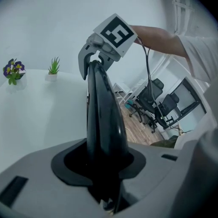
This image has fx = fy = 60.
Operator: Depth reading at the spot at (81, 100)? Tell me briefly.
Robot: Looking through the camera, the spot at (81, 100) is about 10.7 inches away.
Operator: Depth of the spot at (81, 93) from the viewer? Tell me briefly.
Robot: The distance from the camera to the spot at (81, 93) is 11.9 inches.
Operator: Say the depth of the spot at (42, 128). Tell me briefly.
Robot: The spot at (42, 128) lies at roughly 5.2 inches from the camera.
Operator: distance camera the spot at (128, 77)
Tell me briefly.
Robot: From the lens, the spot at (128, 77) is about 66.4 inches away.
